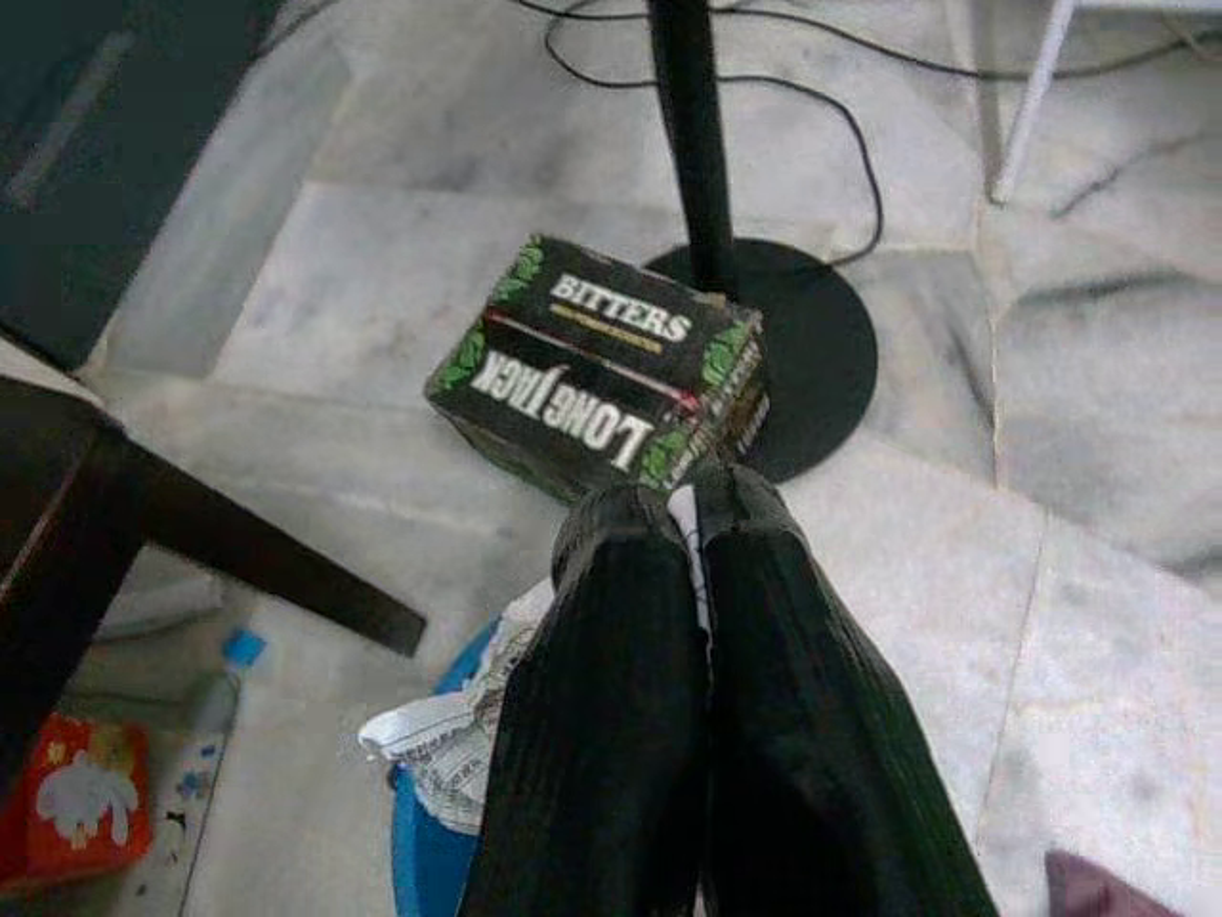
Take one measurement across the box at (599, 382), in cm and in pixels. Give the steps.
Physical size ≈ 26.1 cm
Edges: (464, 335), (752, 435)
Size in the image = √((752 - 464)² + (435 - 335)²) = 305 px
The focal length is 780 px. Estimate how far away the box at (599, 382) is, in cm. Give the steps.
Distance from the camera = focal length · physical size / size in the image = 780 · 26.1 / 305 = 66.7 cm
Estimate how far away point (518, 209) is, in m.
0.874
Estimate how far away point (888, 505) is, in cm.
69.1
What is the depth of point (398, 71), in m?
0.985
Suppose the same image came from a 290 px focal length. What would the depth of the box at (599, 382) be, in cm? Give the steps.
Distance from the camera = focal length · physical size / size in the image = 290 · 26.1 / 305 = 24.8 cm
